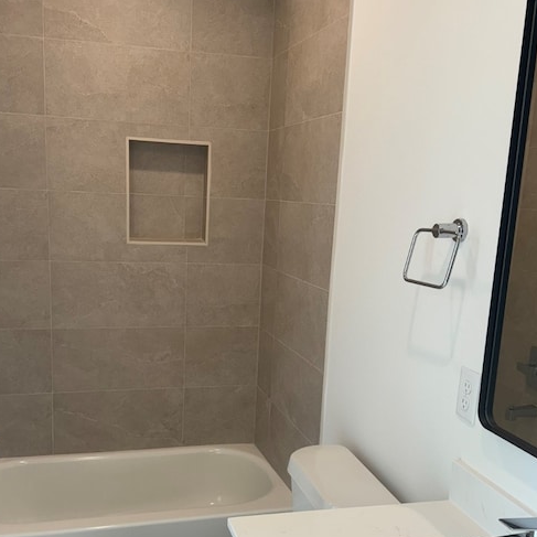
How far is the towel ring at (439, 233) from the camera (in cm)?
148.7
